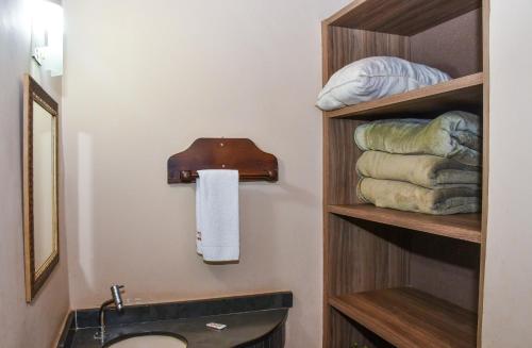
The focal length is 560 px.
(1) Can I get the width of the white hand towel at x=217, y=215?
Solution: ~0.17 metres
(2) Work out how long the wall mirror is.
Solution: ~0.68 metres
(3) How long does the wooden mirror frame measure from end to end?
Solution: ~0.63 metres
(4) The length of the wooden wall shelf at x=422, y=100 is what?
Solution: ~0.55 metres
